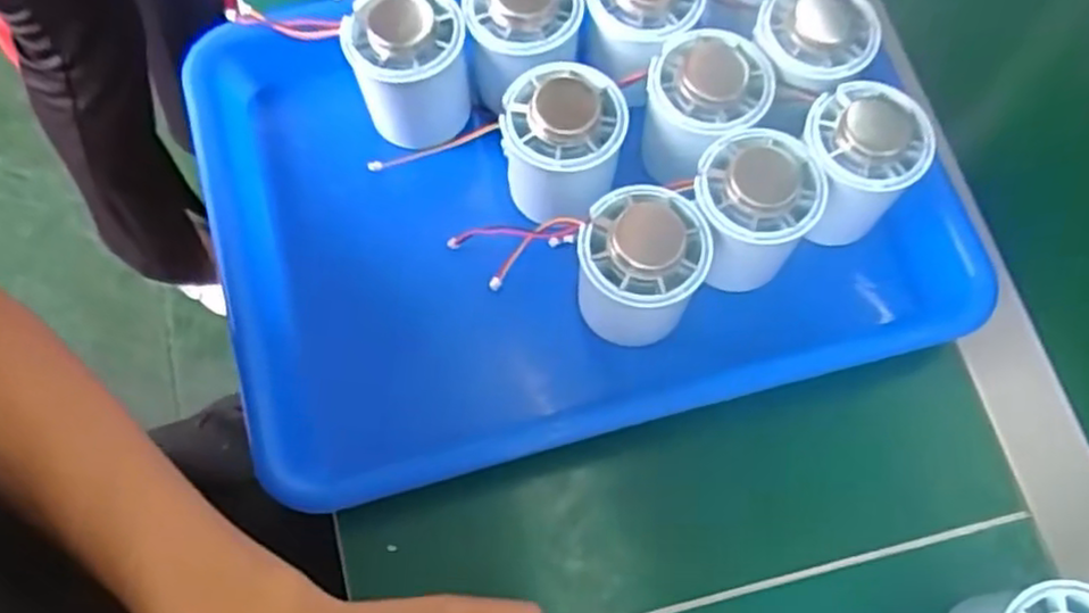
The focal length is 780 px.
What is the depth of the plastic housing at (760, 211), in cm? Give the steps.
Endpoints: (755, 128), (755, 289)
Physical size ≈ 7.3 cm
Apparent size = 289 − 128 = 161 px
Distance = focal length × physical size / apparent size = 780 × 7.3 / 161 = 35.4 cm
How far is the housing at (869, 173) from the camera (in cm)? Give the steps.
Endpoints: (853, 80), (853, 243)
Physical size ≈ 7.6 cm
Apparent size = 243 − 80 = 163 px
Distance = focal length × physical size / apparent size = 780 × 7.6 / 163 = 36.4 cm
